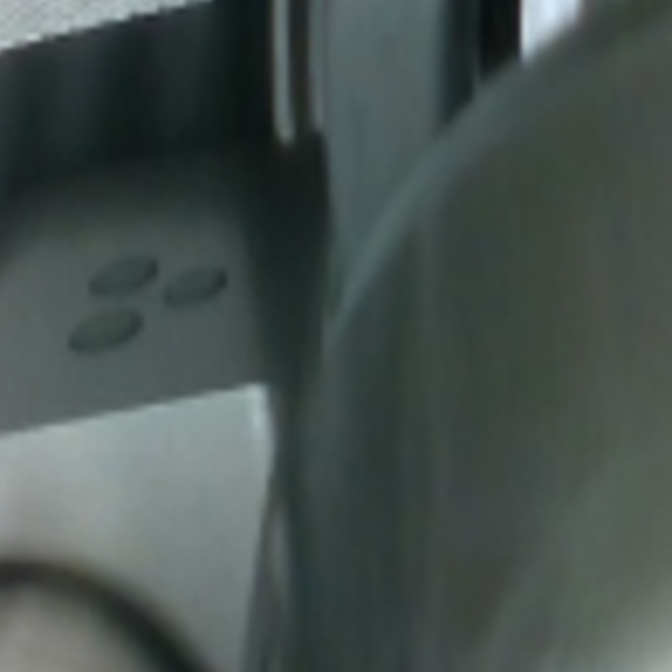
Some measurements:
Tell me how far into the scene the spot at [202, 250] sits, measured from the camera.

41.0 centimeters.

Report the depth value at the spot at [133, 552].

36.2 centimeters.

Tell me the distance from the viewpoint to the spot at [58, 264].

42.3 centimeters.

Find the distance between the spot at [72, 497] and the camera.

36.0 centimeters.

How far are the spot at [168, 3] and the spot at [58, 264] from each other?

7.1 centimeters.

